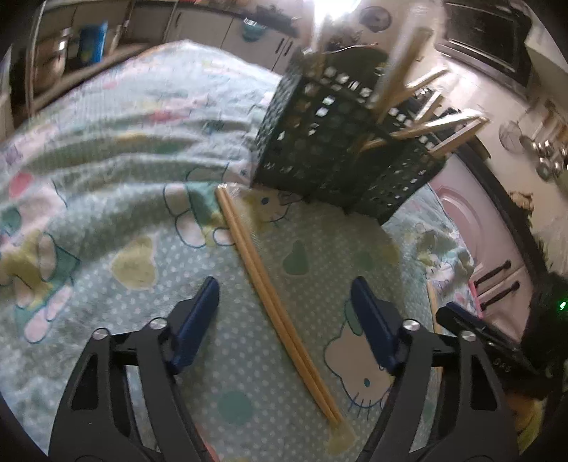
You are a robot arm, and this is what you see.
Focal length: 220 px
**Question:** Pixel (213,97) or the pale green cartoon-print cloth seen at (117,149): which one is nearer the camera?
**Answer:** the pale green cartoon-print cloth seen at (117,149)

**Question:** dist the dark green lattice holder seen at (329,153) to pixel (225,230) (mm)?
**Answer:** approx. 103 mm

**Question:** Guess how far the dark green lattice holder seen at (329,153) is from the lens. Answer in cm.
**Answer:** approx. 17.0 cm

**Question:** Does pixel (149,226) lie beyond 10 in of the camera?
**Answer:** no

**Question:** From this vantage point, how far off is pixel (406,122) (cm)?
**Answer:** approx. 21.3 cm

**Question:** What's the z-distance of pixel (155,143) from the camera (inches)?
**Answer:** approx. 6.3 in

